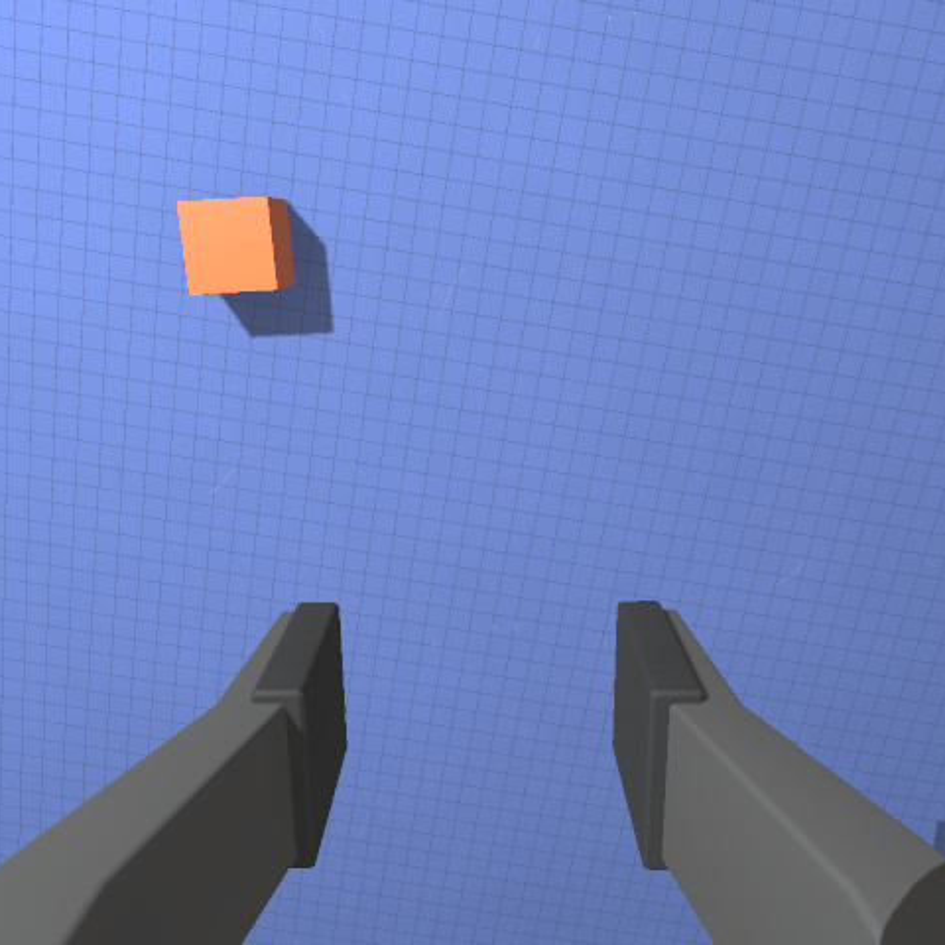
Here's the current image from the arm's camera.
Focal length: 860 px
Need the vertical delta between the gripper's pointing axis and the block in tool coordinates. Answer in a sentence. In the gripper's frame, the block sits relative to its pointing line, up or down, at 61 millimeters up.
my fingertips and the spot at pixel (408, 609): how far apart? Answer in a sentence. The gap between the jaw tips and the spot at pixel (408, 609) is about 204 millimeters.
Which way, and how far, should the hand shift sideways to be centered on the block? Answer in a sentence. Lining my fingers up with the block takes a sideways move of 76 millimeters to the left.
Under 120 millimeters from my fingertips to the spot at pixel (573, 690)? no
Quick one: lateral offset from the jaws to the spot at pixel (888, 12)? Answer in a sentence. Seen from the wrist camera, the spot at pixel (888, 12) is offset from the fingertips by 127 millimeters to the right.
